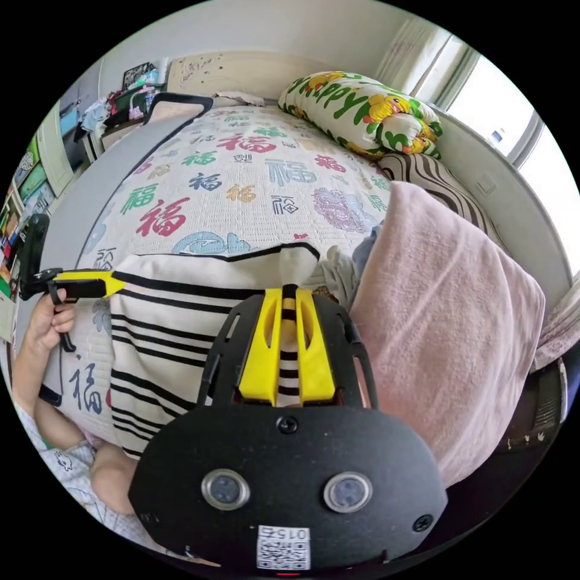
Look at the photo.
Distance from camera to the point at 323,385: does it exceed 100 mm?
nope
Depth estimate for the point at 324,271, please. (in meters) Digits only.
0.286
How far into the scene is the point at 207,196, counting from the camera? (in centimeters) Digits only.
30.9
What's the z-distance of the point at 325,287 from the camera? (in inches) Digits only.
11.1
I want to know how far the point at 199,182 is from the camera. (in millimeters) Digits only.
322
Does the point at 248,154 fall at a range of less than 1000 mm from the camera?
yep
